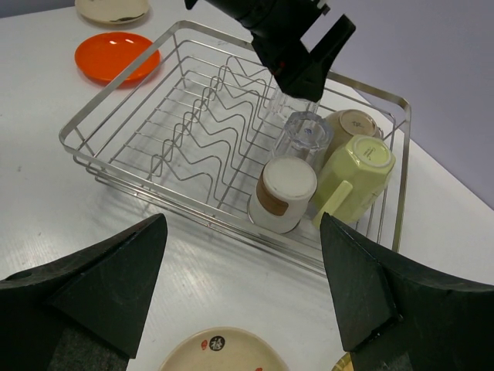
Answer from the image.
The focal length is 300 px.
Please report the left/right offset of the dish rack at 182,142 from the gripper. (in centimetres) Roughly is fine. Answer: 11 centimetres to the left.
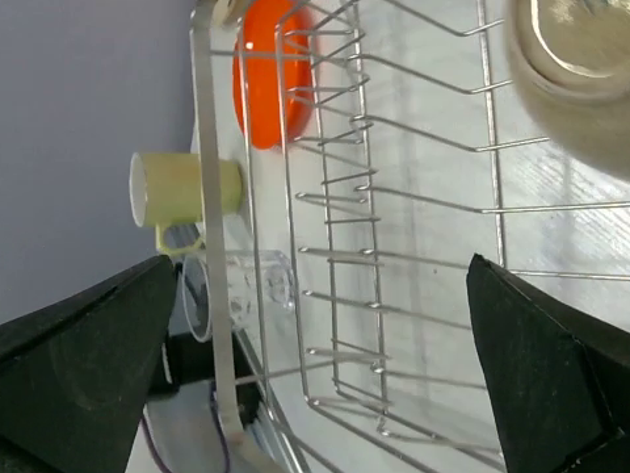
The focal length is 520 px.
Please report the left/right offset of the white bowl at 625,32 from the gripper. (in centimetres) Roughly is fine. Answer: 8 centimetres to the right.
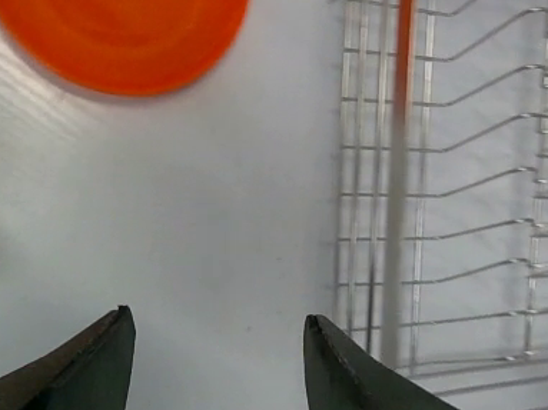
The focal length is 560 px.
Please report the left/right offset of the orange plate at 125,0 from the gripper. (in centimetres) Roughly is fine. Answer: 6 centimetres to the left.
